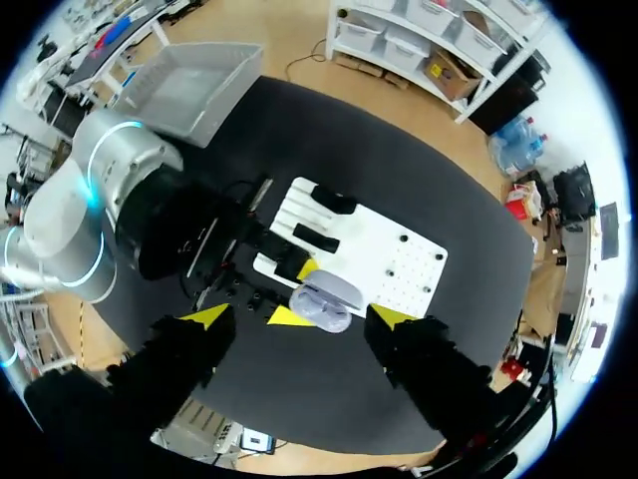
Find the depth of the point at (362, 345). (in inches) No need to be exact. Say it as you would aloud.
Twelve inches
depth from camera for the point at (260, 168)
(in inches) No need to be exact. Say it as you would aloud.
Thirteen inches
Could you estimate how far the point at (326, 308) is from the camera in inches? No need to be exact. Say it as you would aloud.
Six inches
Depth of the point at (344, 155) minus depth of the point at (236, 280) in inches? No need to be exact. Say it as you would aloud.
Seven inches
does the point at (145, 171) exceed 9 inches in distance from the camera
No
